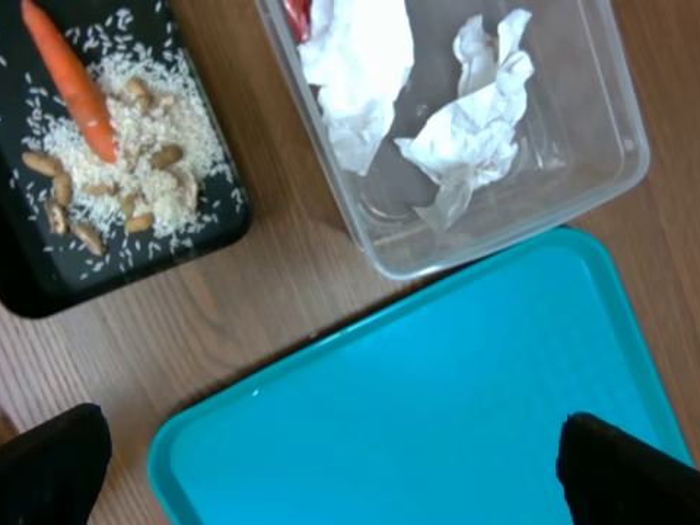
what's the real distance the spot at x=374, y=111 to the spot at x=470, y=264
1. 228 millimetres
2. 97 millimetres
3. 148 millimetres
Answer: 3.
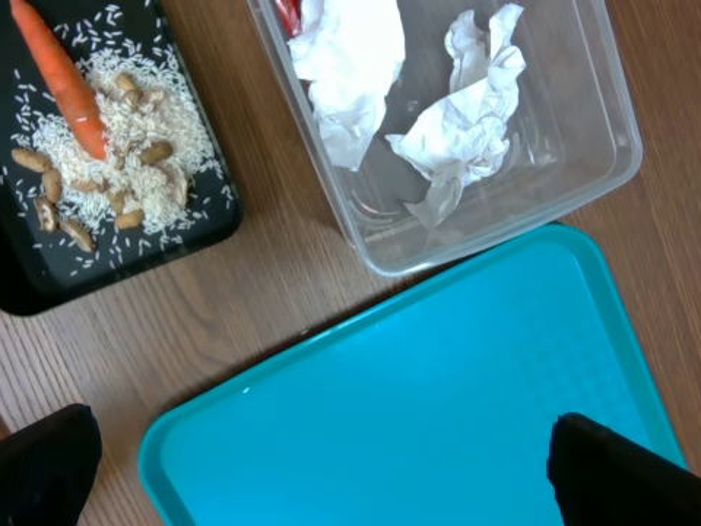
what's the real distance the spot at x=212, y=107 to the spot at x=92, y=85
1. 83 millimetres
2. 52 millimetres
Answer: 1.
